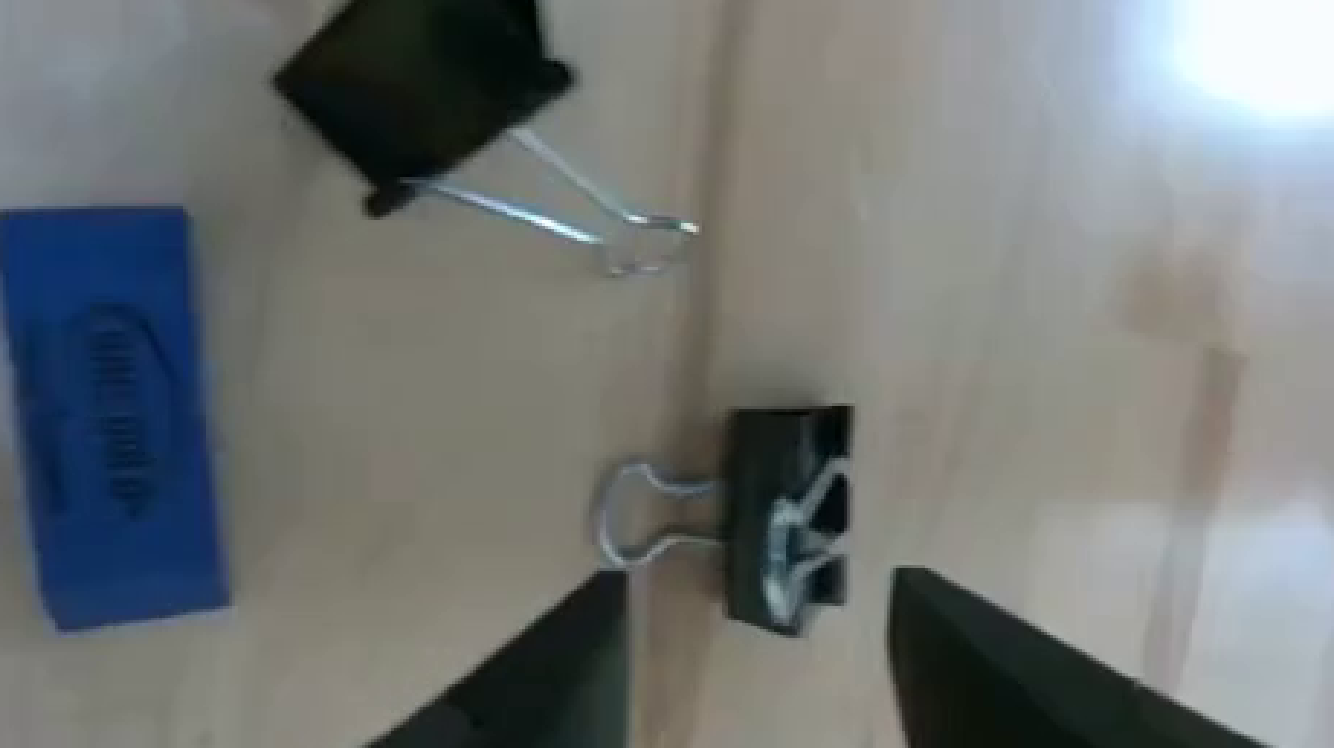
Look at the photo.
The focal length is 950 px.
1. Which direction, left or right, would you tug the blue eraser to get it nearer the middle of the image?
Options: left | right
right
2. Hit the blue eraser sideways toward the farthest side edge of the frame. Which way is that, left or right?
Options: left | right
right
